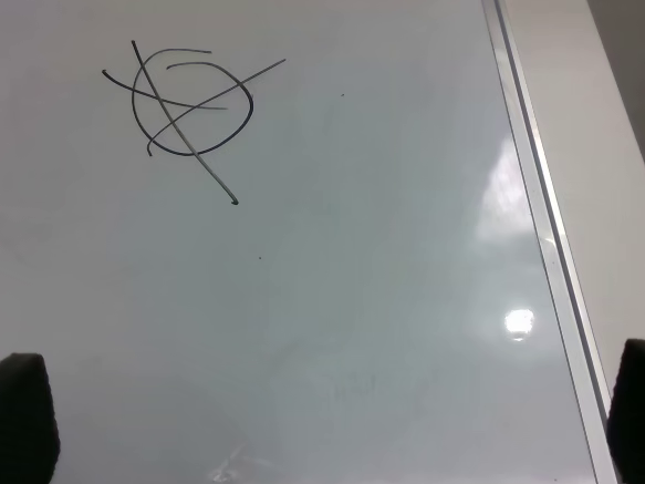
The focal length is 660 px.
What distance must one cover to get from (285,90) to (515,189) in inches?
7.16

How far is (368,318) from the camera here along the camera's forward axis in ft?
1.329

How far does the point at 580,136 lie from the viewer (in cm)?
51.7

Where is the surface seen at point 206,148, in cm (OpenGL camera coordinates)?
(-8.1, 6.5, -46.7)

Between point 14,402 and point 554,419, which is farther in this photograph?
point 554,419

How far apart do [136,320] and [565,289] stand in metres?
0.269

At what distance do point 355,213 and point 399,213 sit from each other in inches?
1.17

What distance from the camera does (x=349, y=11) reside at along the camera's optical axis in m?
0.553

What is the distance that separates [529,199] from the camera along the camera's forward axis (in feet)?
1.514

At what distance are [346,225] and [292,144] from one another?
7.7 cm

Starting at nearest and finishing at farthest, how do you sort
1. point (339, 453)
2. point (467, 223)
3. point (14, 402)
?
point (14, 402)
point (339, 453)
point (467, 223)

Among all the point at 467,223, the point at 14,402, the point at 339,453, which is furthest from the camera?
the point at 467,223

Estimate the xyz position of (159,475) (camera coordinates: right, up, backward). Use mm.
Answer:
(-85, -122, -348)

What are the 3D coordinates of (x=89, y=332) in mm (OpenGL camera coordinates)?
(-137, -53, -393)

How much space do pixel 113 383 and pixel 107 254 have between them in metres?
0.087

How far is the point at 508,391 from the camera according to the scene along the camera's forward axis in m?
0.384

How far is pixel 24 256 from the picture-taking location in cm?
41.6

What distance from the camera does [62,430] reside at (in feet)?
0.357

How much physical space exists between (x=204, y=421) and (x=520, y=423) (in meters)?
0.175

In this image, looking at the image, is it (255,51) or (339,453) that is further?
(255,51)

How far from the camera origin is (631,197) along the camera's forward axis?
0.483 metres

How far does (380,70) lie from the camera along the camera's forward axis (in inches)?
20.33
